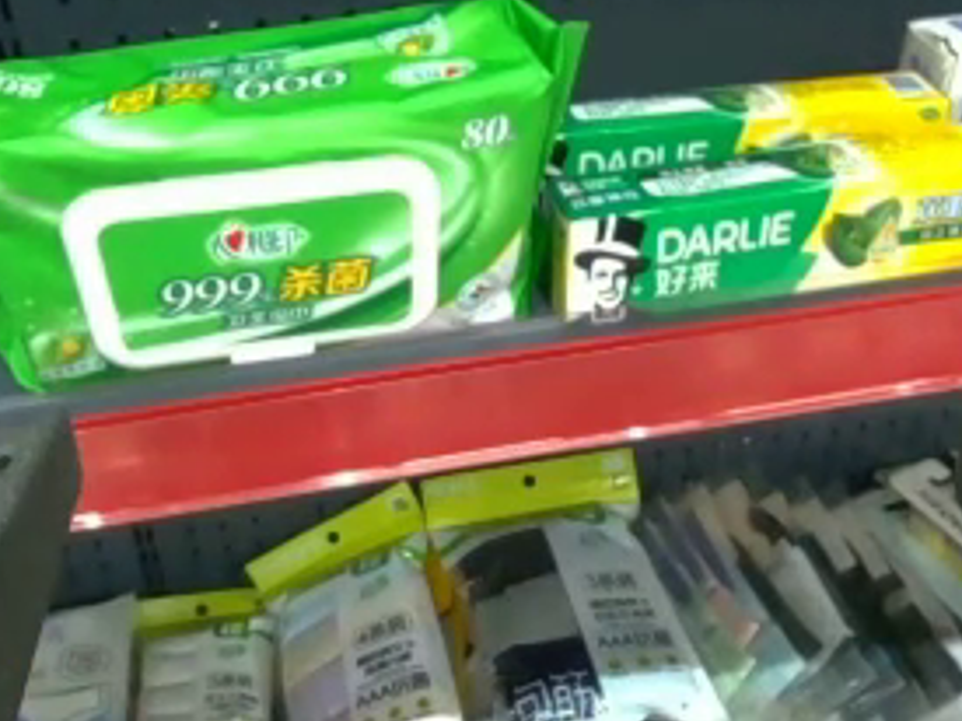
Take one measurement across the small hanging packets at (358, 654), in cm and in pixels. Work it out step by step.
Actual span ≈ 12.0 cm
Edges: (281, 666), (443, 643)
Span in the image = √((443 - 281)² + (666 - 643)²) = 164 px
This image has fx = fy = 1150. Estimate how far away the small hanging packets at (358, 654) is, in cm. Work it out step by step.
Depth = focal length · actual span / span in the image = 1150 · 12.0 / 164 = 84.1 cm
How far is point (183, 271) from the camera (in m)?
0.368
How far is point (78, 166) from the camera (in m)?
0.338
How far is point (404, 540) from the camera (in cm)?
89.3
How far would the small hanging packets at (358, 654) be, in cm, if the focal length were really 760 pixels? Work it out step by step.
Depth = focal length · actual span / span in the image = 760 · 12.0 / 164 = 55.6 cm
